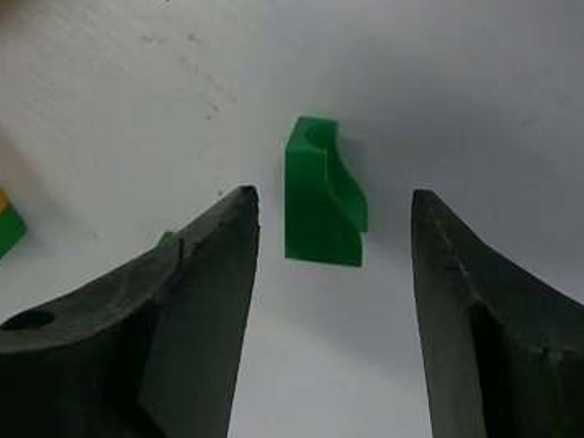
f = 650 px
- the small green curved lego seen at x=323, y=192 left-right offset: 0.2cm to the left
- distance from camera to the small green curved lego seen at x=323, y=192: 14.5cm
